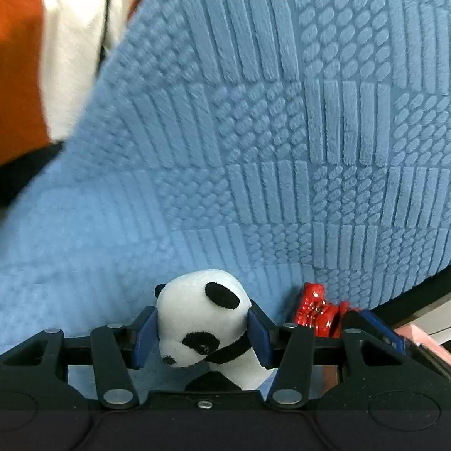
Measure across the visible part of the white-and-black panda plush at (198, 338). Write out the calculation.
Real size: about 4.6 cm
Opposite edges: (159, 351), (246, 323)
Size in pixels = sqrt((246 - 159)^2 + (351 - 323)^2) = 91 px
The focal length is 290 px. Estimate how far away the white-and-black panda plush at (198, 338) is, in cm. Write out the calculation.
Distance = focal length * real size / size in pixels = 290 * 4.6 / 91 = 14.7 cm
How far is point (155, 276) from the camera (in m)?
0.229
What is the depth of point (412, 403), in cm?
4.9
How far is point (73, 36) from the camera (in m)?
0.184
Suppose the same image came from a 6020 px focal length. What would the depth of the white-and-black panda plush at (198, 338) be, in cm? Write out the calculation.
Distance = focal length * real size / size in pixels = 6020 * 4.6 / 91 = 304.3 cm
